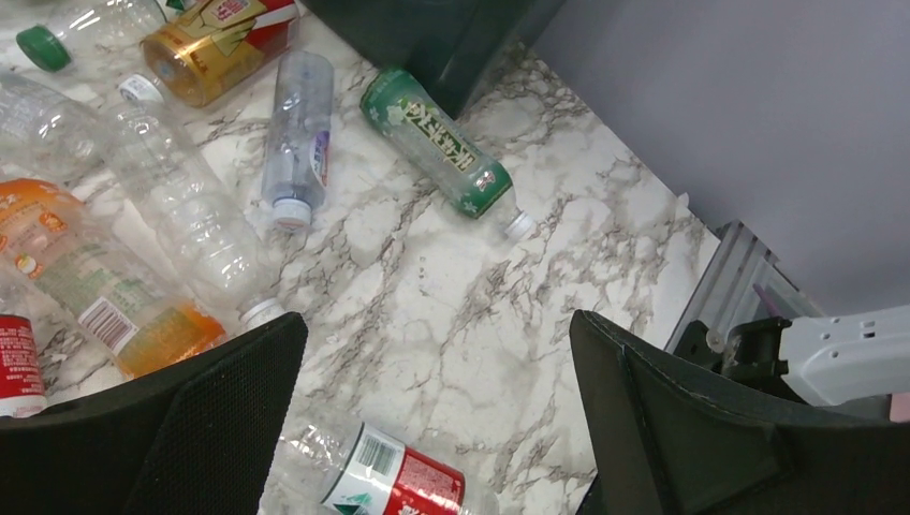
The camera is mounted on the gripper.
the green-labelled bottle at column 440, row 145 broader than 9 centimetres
nope

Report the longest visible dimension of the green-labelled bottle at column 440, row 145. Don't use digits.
twenty-two centimetres

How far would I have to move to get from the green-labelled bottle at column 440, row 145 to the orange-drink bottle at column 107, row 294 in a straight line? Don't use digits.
thirty centimetres

